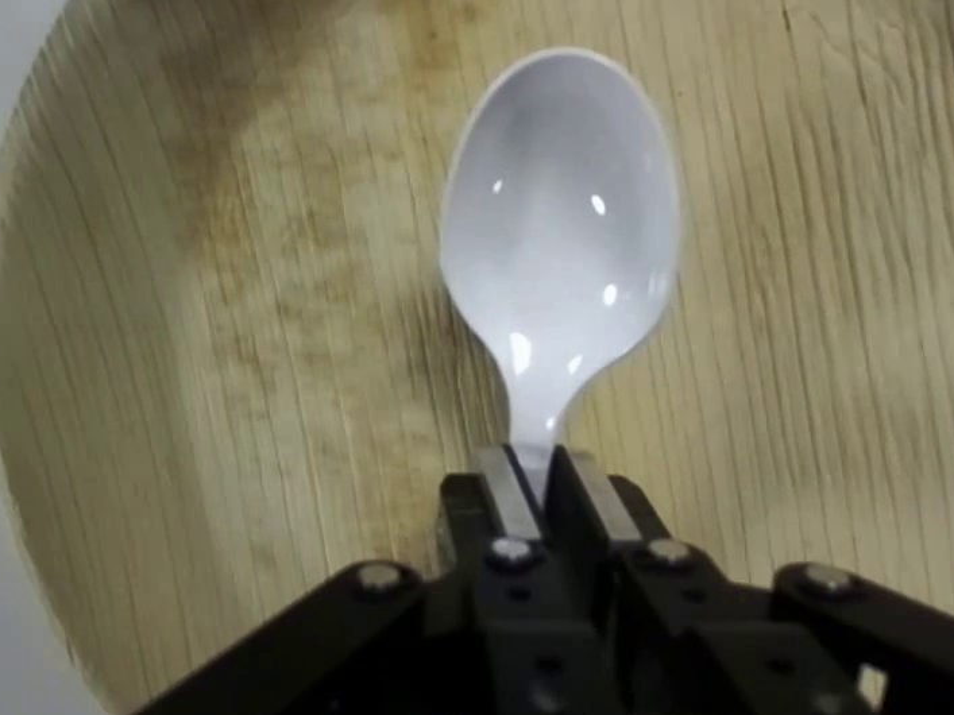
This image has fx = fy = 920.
Question: How much does the white spoon @ (564,212) measure along its longest side? Give it in centimetres. Just the number.
Answer: 6.6

Question: Planning a pinch grasp on the white spoon @ (564,212): how wide is it? Give it in centimetres. Just the number.
Answer: 4.2

Question: Estimate the distance from the camera to the white spoon @ (564,212). Give it in centimetres. Just the number.
Answer: 16.7

